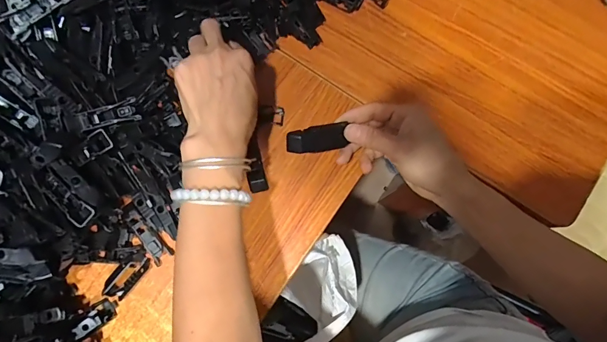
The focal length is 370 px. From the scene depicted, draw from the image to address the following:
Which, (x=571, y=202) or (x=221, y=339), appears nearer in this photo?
(x=221, y=339)

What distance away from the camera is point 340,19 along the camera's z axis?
1.362ft

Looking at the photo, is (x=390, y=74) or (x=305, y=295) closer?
(x=390, y=74)

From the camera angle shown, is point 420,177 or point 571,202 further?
point 571,202

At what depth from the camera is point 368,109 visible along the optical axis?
34.5 cm

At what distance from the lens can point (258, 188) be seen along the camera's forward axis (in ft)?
1.226

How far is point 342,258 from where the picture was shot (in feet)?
1.441

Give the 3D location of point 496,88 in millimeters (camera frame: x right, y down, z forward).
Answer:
(207, -89, 395)

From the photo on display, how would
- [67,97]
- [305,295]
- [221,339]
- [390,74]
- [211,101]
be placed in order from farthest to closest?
1. [305,295]
2. [390,74]
3. [67,97]
4. [211,101]
5. [221,339]

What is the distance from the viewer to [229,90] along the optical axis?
308 millimetres

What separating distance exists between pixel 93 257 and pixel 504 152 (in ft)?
1.402

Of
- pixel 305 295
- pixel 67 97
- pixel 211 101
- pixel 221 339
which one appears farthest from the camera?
pixel 305 295

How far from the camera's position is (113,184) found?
1.158 feet

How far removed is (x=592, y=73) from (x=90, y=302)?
57.7 centimetres

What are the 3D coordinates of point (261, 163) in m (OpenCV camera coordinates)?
(-0.043, -0.008, 0.384)

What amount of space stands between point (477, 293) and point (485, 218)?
161 mm

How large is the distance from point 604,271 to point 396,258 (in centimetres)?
21.9

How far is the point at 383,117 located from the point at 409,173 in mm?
60

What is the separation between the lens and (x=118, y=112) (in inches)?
13.41

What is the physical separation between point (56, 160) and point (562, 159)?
0.490 meters

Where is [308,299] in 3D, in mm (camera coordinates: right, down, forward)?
(7, 186, 535)

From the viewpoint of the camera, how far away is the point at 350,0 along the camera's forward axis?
40.9 cm

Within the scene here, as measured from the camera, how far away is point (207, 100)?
1.004 feet
